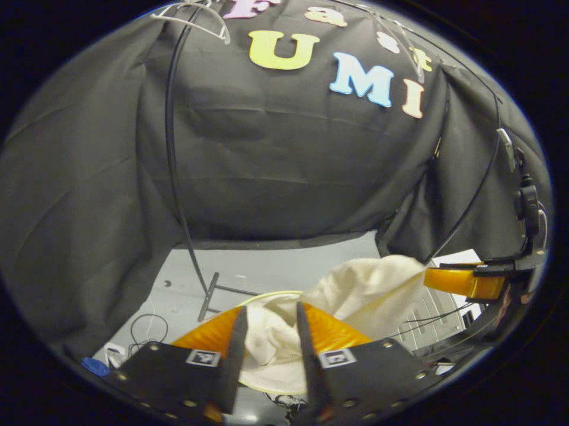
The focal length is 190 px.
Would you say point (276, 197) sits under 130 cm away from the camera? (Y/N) Y
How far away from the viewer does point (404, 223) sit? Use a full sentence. Point (404, 223) sits 118.8 cm from the camera.
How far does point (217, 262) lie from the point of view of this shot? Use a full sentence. The picture puts point (217, 262) at a depth of 98.5 cm.
